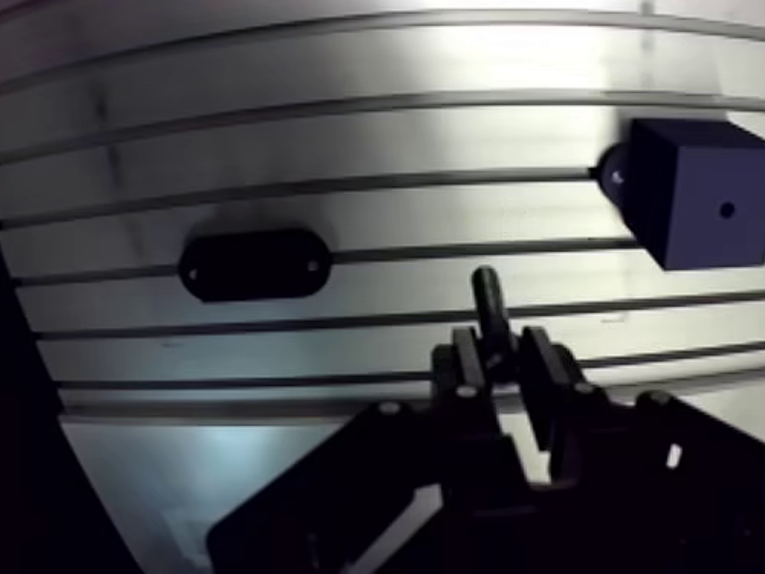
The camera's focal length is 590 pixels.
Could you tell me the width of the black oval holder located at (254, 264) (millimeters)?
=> Looks like 45 mm.
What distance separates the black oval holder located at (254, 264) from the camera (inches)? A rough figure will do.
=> Approximately 15 in.
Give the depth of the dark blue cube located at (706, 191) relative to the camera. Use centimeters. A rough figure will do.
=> Maybe 29 cm.
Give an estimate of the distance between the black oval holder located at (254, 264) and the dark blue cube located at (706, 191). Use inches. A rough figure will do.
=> ~11 in
